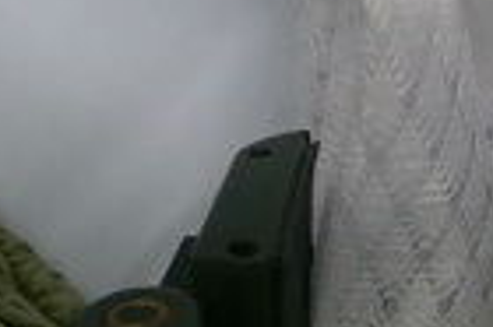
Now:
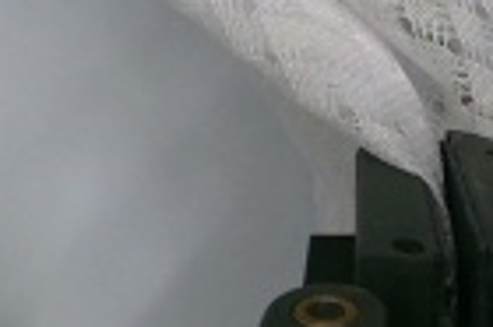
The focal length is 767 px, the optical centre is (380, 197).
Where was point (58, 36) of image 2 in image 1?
out of view
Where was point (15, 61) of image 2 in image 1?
out of view
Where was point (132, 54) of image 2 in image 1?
out of view
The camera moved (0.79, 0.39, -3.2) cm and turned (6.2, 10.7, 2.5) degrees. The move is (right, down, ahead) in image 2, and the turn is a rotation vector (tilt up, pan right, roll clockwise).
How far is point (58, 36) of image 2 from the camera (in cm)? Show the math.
Match in image 1: out of view, so can't triangulate
Depth ≈ 15.6 cm
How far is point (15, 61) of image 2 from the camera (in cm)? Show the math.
Match in image 1: out of view, so can't triangulate
Depth ≈ 15.3 cm
